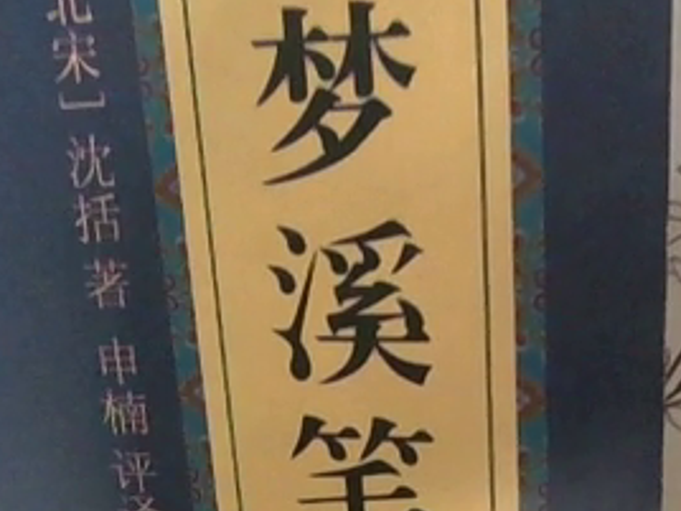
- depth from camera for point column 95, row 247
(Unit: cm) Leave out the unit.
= 9.8
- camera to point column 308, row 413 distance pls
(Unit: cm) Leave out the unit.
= 9.9
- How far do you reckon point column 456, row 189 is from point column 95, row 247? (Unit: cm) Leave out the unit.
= 3.5
